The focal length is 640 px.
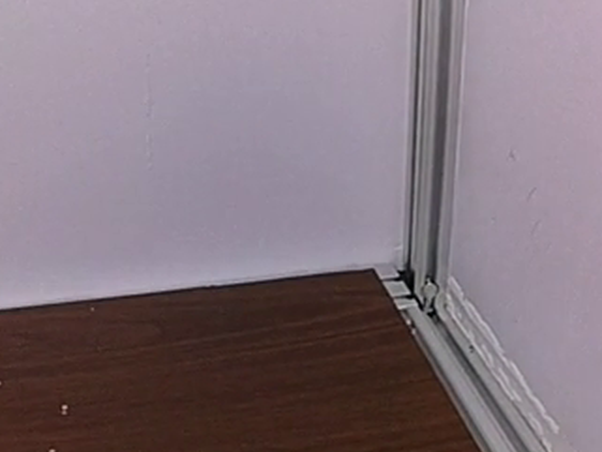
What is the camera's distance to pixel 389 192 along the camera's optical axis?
1.634ft

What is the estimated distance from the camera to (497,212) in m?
0.40

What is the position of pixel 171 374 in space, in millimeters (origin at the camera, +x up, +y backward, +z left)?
(-88, -371, 79)

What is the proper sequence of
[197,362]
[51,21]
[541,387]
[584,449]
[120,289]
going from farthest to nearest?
[120,289] → [51,21] → [197,362] → [541,387] → [584,449]

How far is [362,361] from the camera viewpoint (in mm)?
376

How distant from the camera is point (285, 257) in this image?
503 millimetres

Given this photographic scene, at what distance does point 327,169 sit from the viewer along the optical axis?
19.05 inches

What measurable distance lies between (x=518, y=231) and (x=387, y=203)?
14.7 cm

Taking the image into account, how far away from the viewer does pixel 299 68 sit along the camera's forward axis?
0.45 metres

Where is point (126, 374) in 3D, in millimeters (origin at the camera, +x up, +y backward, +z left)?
(-88, -371, 107)

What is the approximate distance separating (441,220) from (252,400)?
217 mm

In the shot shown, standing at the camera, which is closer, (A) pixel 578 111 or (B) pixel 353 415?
(A) pixel 578 111

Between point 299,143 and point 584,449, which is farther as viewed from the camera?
point 299,143

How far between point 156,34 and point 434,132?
0.705ft

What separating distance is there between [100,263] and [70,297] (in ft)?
0.12

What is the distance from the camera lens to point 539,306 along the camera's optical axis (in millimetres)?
346

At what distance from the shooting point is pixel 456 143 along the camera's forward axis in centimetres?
46.1

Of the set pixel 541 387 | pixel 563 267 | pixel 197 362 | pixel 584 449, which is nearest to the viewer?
pixel 584 449

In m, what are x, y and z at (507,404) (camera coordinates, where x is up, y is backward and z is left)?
(-0.105, -0.351, -0.121)

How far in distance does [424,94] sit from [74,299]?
1.022 feet

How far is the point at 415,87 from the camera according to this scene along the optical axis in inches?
18.42

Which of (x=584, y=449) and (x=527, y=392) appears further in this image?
(x=527, y=392)

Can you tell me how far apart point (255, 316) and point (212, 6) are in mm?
217
